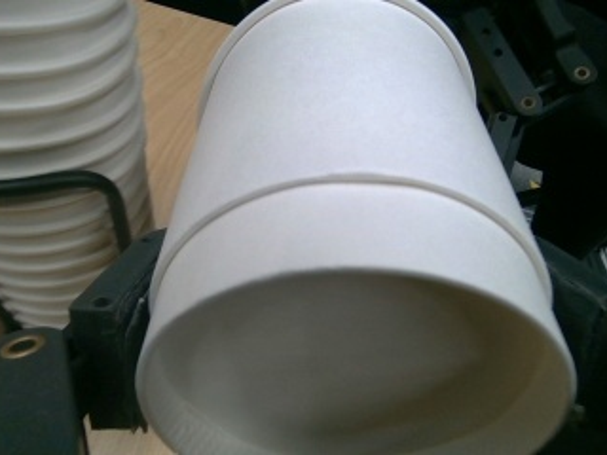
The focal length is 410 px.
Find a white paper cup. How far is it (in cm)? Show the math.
Location: (319, 181)
Edges: (169, 227), (526, 227)
Size in the image = 526 - 169 = 357 px
Actual size ~ 5.7 cm
Depth = focal length * actual size / size in the image = 410 * 5.7 / 357 = 6.5 cm
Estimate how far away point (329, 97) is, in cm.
7.2
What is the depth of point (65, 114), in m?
0.13
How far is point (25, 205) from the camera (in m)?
0.14
